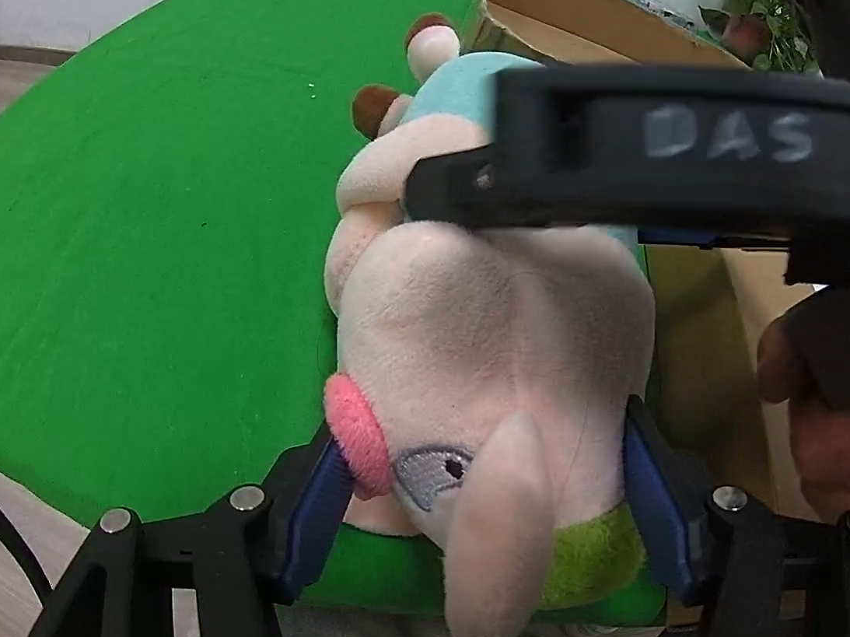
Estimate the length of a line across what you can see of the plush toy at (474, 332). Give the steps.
Real size: about 7.3 cm
Endpoints: (337, 332), (653, 332)
Size in the image = 653 - 337 = 316 px
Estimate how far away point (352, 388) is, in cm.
9.4
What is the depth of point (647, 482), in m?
0.083
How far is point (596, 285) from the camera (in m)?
0.100
